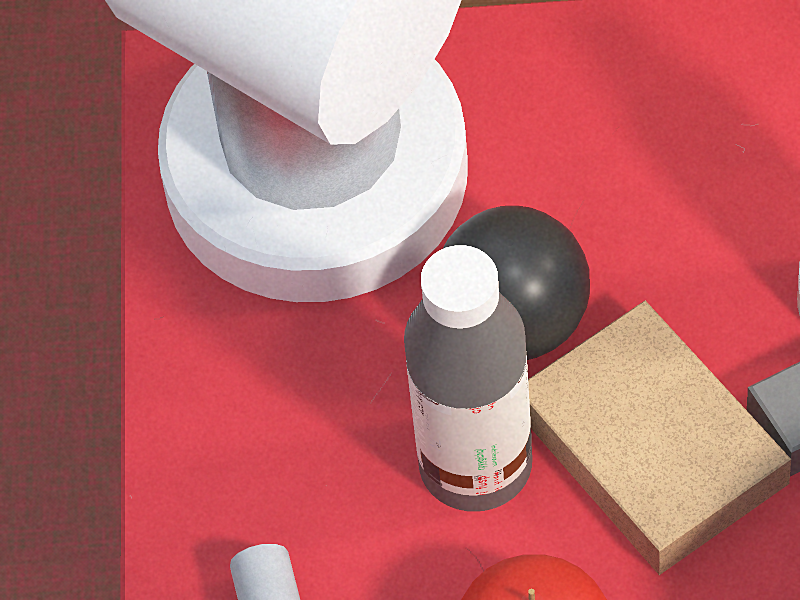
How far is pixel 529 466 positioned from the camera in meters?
1.458

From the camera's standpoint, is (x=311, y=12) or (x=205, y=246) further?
(x=205, y=246)

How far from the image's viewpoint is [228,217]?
4.916 feet

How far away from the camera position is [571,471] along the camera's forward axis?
4.789 ft

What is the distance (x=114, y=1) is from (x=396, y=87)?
121 millimetres

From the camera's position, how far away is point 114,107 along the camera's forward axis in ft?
8.360

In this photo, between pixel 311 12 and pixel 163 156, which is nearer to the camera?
pixel 311 12

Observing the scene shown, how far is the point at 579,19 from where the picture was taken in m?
1.583

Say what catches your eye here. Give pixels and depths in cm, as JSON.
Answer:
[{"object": "box", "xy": [654, 437], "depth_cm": 144.3}]

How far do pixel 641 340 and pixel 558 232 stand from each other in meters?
0.059

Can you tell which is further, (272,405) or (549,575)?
(272,405)

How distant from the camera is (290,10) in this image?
1357mm

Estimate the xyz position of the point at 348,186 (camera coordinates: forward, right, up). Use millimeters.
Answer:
(1491, -22, 49)

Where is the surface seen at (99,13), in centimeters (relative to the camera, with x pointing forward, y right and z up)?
(259.3, -22.6, 21.5)

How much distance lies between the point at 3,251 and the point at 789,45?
1034 millimetres

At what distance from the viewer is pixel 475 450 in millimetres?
1411

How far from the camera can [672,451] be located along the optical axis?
1.439 m

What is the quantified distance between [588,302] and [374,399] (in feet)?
0.340
